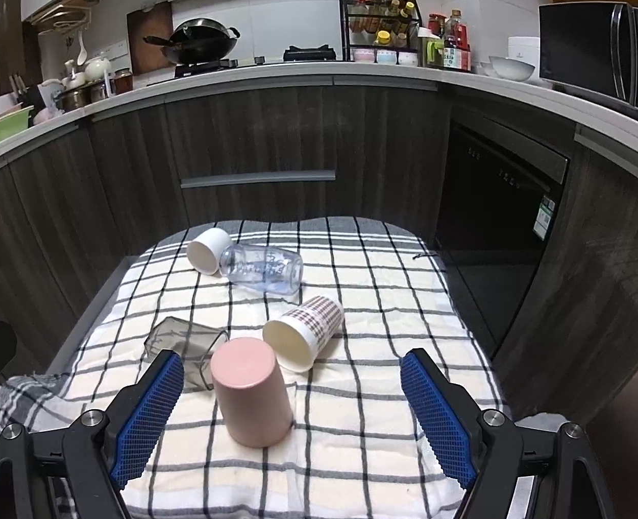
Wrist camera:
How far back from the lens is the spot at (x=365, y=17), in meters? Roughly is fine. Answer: Looks like 1.08m.
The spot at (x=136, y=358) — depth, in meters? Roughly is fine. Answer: I'd say 0.37m.
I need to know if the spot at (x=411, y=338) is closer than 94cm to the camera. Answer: Yes
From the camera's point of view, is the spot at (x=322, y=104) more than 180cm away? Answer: No
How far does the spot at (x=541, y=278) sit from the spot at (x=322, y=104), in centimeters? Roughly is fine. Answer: roughly 83cm
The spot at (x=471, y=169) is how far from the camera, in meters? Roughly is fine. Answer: About 0.85m from the camera.
